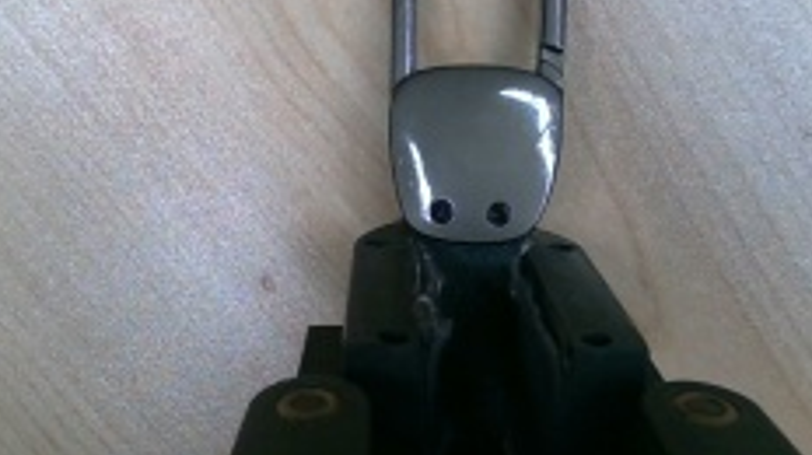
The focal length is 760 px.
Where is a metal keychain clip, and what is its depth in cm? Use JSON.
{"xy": [477, 113], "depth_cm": 8.1}
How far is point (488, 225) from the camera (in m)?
0.082
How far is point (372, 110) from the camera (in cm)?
10.4
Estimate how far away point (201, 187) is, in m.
0.105
